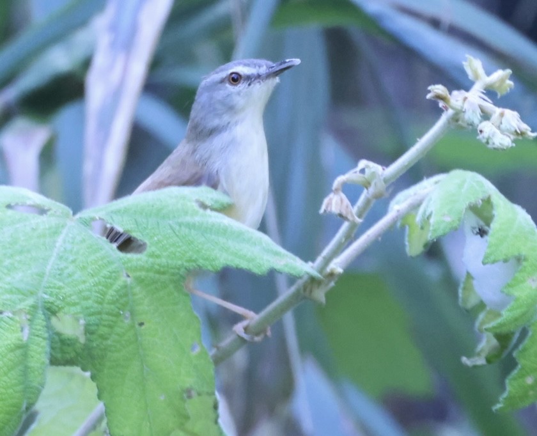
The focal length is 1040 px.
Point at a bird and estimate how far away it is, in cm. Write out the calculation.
Position in the image: (222, 153)
Edge pixels: (186, 289), (249, 59)
Span in pixels = √((249 - 186)² + (289 - 59)²) = 238 px
Real span ≈ 6.5 cm
Distance from the camera = focal length · real span / span in pixels = 1040 · 6.5 / 238 = 28.4 cm
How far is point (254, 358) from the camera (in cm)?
31.5
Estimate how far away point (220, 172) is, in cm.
26.9
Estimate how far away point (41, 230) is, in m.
0.17
